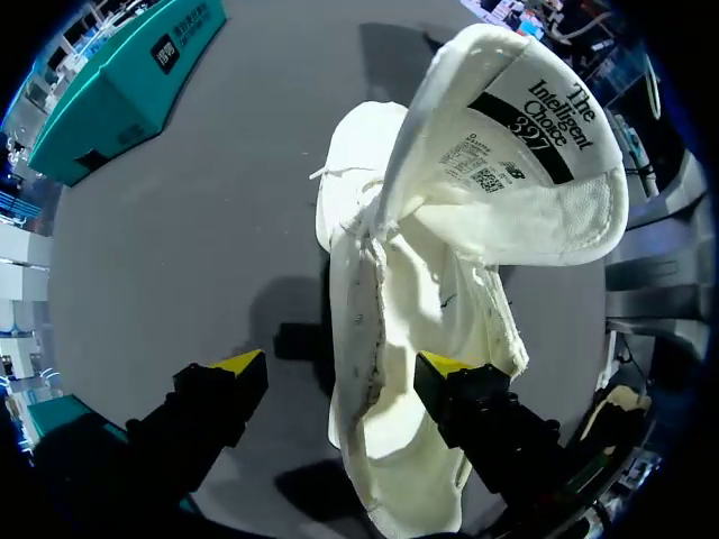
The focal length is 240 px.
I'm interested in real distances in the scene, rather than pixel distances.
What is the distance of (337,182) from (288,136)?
0.079 metres

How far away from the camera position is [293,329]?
178mm

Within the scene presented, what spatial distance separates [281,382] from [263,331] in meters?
0.044

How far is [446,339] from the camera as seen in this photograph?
149mm

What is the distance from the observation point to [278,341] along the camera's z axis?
0.577 ft

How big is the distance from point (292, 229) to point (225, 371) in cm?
13.2

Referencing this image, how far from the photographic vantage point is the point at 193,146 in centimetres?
19.2

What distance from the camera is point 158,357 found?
0.545ft

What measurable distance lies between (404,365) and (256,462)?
0.178 meters

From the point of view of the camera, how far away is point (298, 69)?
20.9 centimetres

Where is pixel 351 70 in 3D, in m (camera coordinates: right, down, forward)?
(-0.001, -0.238, 0.211)

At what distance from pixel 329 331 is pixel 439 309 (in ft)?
0.274

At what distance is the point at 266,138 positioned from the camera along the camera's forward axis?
195 millimetres

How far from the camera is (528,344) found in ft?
0.605

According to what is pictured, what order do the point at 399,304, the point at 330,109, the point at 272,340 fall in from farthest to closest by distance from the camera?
1. the point at 330,109
2. the point at 272,340
3. the point at 399,304

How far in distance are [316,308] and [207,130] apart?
0.226 m

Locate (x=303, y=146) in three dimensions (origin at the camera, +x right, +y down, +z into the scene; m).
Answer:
(-0.044, -0.113, 0.195)

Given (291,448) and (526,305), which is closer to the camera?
(291,448)

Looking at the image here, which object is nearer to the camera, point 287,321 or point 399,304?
point 399,304

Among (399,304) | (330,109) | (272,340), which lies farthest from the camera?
(330,109)

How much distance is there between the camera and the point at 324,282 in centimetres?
18.2

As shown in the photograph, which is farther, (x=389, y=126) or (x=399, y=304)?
(x=389, y=126)

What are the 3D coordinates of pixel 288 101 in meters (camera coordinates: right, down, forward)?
(-0.068, -0.179, 0.202)
